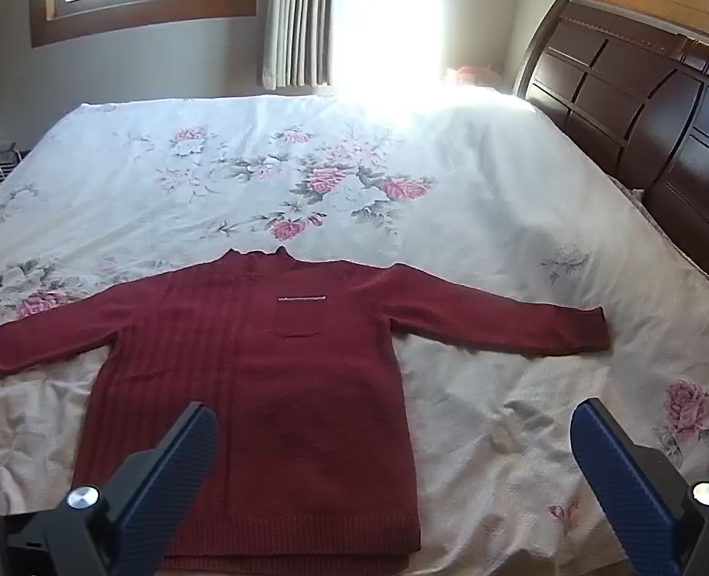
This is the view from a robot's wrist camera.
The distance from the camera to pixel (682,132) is 84.5 cm.
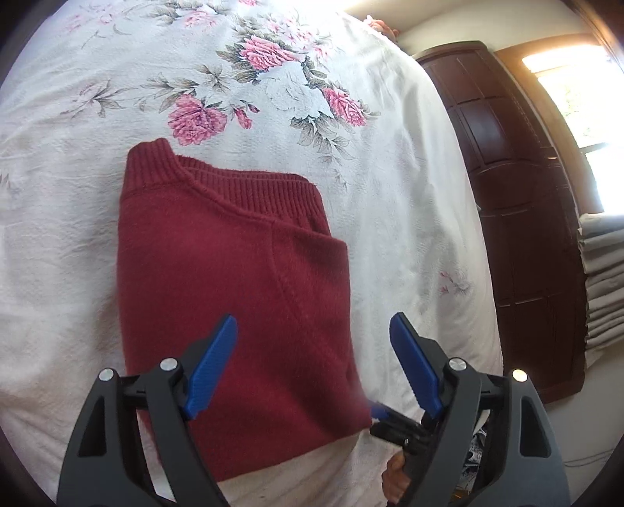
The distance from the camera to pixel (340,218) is 34.2 cm.
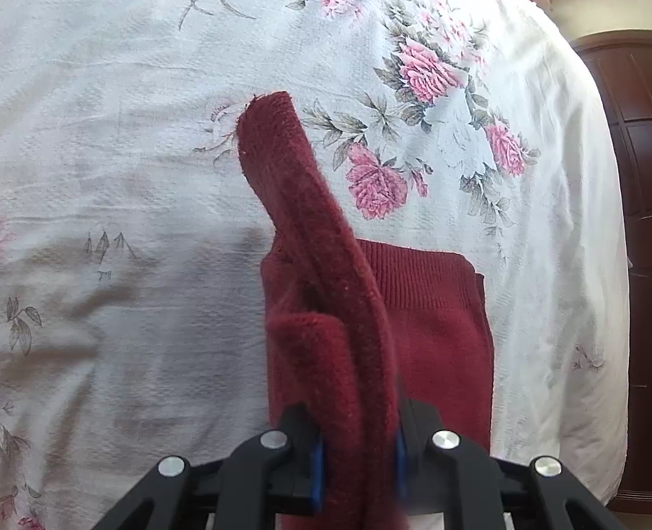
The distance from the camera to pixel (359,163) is 37.4 cm.
